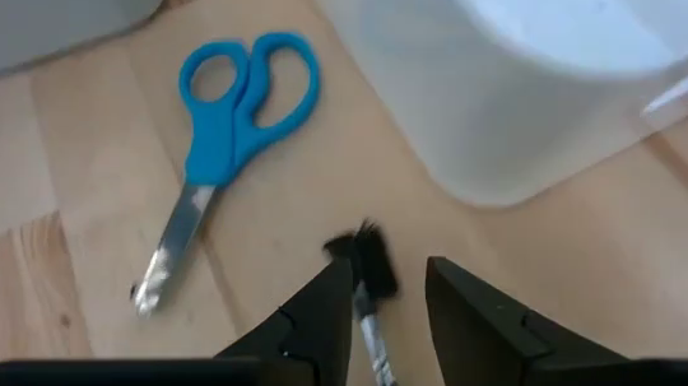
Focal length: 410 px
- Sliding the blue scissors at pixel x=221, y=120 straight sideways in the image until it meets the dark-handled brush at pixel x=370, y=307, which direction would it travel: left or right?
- right
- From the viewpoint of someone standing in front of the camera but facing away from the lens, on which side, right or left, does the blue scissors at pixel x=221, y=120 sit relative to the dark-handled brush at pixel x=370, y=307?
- left
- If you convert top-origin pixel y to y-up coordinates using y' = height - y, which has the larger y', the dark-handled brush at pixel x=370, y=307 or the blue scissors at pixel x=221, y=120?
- the blue scissors
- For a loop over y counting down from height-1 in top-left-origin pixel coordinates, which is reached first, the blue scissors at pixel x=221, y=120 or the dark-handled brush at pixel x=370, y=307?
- the dark-handled brush
